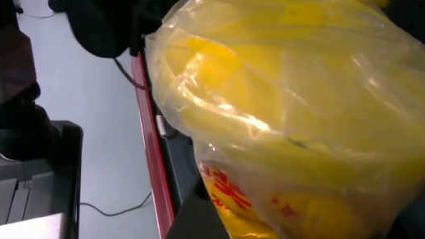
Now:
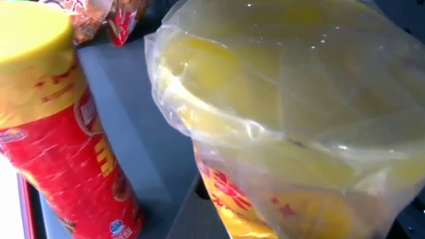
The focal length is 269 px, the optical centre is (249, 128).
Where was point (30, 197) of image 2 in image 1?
[165, 172]
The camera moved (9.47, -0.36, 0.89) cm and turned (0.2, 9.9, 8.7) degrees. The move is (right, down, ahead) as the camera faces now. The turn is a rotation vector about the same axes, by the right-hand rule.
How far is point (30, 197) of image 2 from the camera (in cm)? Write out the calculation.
Same point in image 1: (165, 172)
Lens distortion: small
With the camera's turn undone = (165, 172) rotated by (-0.2, -9.9, -8.7) degrees = (119, 193)
Disparity in x = 119 - 30 = 89 px
Pixels from centre = 119 - 249 = -130 px
Depth = (focal length * move right - pixels from centre * move ahead) / disparity = (269 * 9.47 - (-130) * 0.89) / 89 = (2547.43 - (-115.7)) / 89 = 2663.13 / 89 = 29.9 cm
